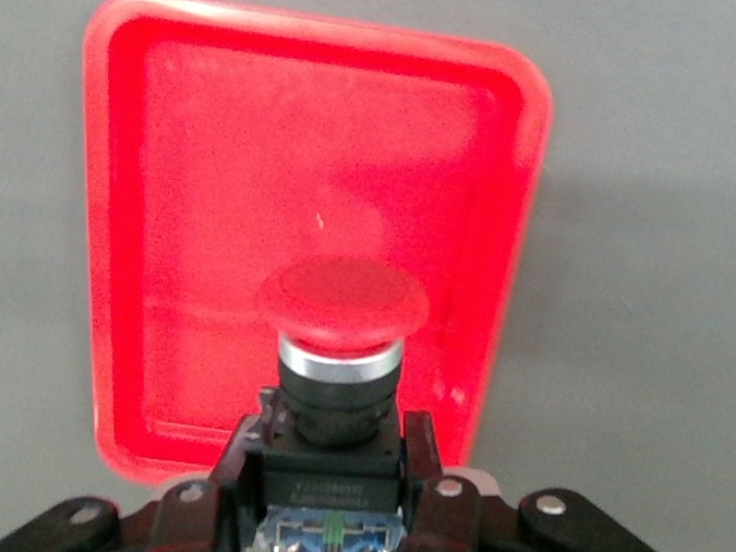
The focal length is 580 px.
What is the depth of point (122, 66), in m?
0.335
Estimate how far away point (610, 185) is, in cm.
37.4
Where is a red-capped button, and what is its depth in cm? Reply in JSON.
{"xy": [336, 305], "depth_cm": 13.2}
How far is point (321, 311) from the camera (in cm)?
12.9
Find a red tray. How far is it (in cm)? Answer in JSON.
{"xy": [260, 140], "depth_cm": 36.5}
